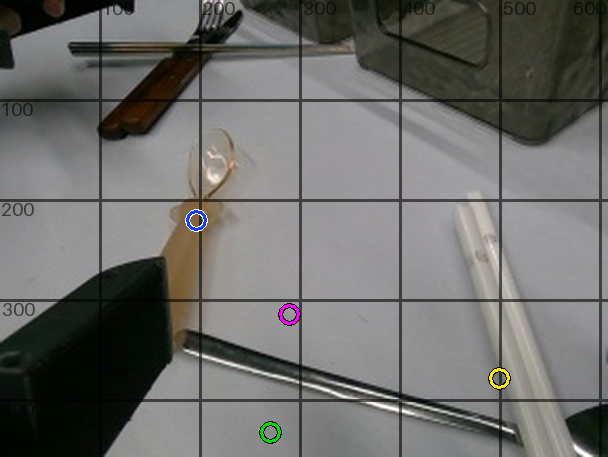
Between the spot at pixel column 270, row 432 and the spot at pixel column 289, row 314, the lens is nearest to the spot at pixel column 270, row 432.
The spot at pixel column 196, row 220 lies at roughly 0.22 meters from the camera.
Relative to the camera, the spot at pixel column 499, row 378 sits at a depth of 0.14 meters.
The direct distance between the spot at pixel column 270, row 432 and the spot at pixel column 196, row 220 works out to 0.11 meters.
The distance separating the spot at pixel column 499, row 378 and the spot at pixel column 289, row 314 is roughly 0.08 meters.
